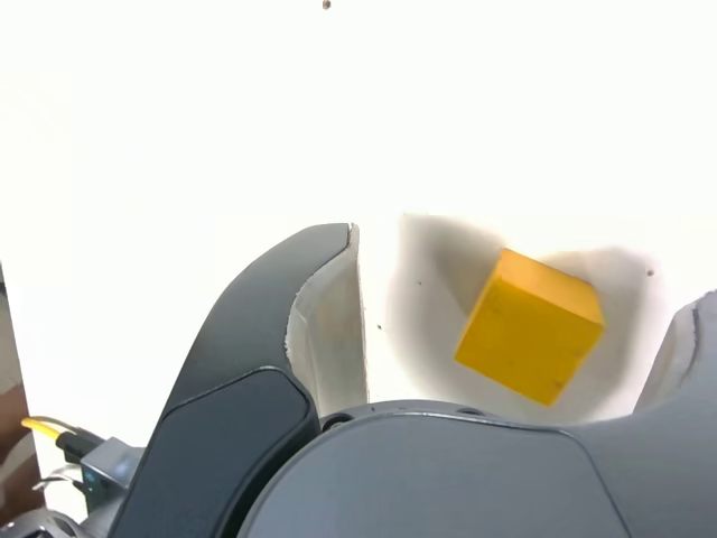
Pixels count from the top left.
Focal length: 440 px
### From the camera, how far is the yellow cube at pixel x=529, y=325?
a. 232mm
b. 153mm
b.

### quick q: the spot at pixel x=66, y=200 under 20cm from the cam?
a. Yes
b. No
b.

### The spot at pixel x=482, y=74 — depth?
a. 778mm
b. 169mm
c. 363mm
b.

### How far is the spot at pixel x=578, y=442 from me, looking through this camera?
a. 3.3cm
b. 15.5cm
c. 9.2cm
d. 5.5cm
d.

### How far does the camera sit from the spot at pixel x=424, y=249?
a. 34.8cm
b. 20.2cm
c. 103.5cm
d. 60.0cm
b.

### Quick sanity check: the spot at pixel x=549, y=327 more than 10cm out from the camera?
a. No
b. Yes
b.

